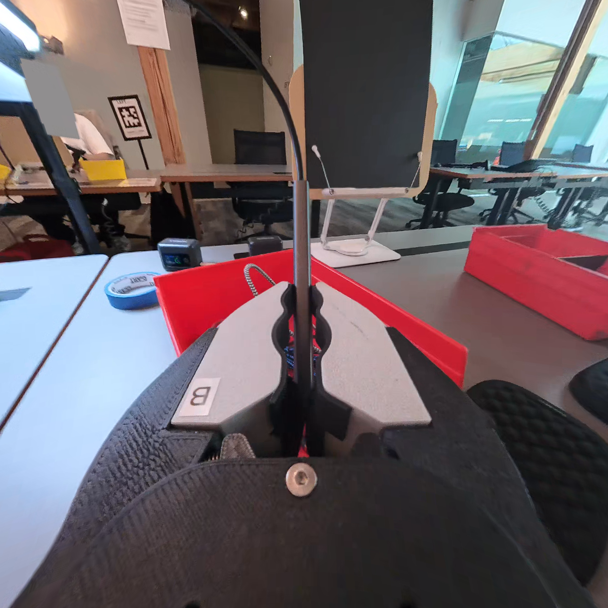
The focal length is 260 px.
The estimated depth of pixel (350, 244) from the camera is 71.4 cm.
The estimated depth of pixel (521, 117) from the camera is 449.7 cm.
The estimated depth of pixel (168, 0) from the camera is 405.3 cm.
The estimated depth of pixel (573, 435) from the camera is 24.9 cm.
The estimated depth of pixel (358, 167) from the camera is 55.4 cm.
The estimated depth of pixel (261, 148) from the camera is 225.6 cm.
